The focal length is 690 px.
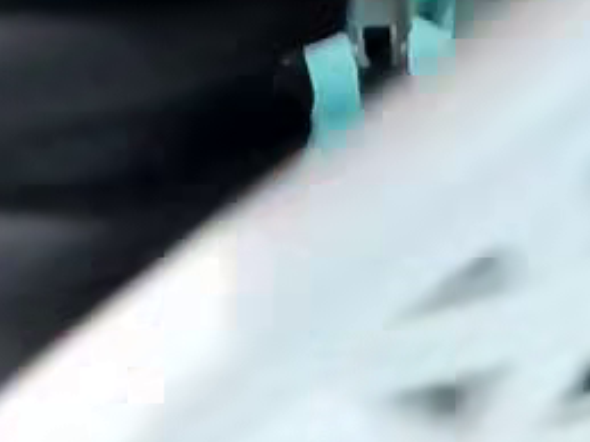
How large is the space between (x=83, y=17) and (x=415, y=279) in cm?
3.0

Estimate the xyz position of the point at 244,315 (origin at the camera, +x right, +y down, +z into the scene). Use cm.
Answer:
(-0.3, 0.7, 5.0)

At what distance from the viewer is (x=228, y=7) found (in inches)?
2.12

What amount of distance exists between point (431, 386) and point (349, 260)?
0.65 inches

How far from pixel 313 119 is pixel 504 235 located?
28 mm

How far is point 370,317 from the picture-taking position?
5.0 cm

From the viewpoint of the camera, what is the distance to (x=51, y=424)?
0.08 meters

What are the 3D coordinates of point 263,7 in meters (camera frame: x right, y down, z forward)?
(-0.002, -0.016, 0.054)

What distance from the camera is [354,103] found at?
0.11m

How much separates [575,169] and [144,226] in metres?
0.04

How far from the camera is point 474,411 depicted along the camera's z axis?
6.7 cm

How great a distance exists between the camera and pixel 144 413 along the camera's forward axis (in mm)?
52

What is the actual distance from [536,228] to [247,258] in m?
0.02

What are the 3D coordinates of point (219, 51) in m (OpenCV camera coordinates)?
(-0.006, -0.013, 0.055)

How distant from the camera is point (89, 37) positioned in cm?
5.3

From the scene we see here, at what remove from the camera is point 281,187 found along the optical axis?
0.07 meters

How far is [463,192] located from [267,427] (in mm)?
26

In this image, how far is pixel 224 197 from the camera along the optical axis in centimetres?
6.8
